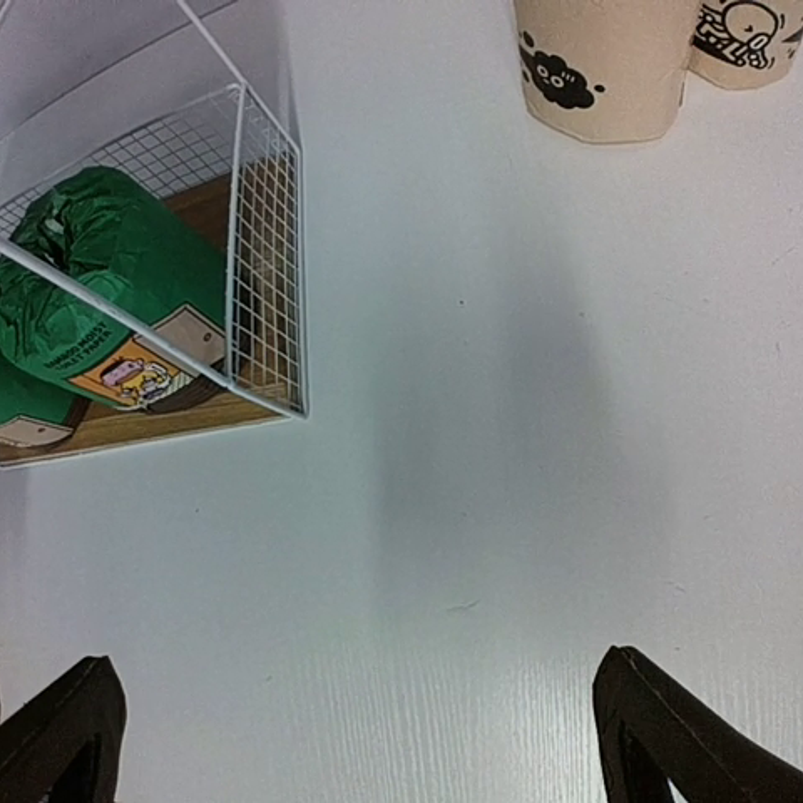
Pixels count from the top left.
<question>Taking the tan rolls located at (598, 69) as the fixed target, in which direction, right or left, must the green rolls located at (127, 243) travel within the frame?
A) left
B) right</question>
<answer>B</answer>
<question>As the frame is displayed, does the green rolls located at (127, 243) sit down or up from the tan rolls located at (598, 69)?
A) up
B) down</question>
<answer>B</answer>
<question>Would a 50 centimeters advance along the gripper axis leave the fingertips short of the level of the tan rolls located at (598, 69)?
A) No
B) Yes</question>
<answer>A</answer>
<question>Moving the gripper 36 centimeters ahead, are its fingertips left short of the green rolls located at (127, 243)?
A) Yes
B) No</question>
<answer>B</answer>
